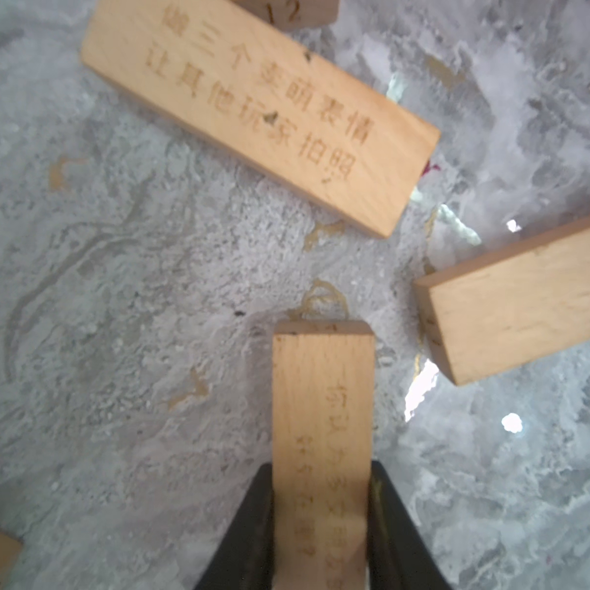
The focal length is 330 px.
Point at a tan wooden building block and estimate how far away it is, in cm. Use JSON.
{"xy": [323, 353], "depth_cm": 7.7}
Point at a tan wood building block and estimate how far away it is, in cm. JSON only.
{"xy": [195, 56], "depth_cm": 6.9}
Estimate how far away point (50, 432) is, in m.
0.094
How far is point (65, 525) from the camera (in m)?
0.097
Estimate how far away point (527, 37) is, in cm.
8.3
